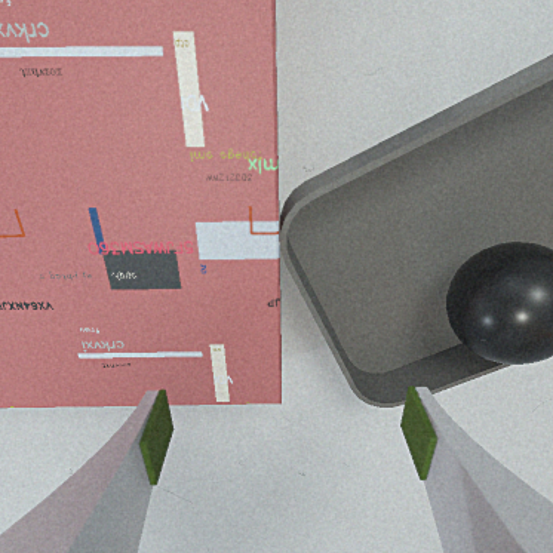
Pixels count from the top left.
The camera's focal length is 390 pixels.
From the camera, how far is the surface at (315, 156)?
Roughly 0.141 m
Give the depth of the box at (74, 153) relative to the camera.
Roughly 0.112 m
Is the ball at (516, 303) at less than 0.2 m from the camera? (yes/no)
Yes
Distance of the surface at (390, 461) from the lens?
Roughly 0.197 m
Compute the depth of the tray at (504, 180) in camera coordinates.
Roughly 0.140 m
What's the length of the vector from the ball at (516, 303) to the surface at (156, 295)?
Roughly 0.113 m
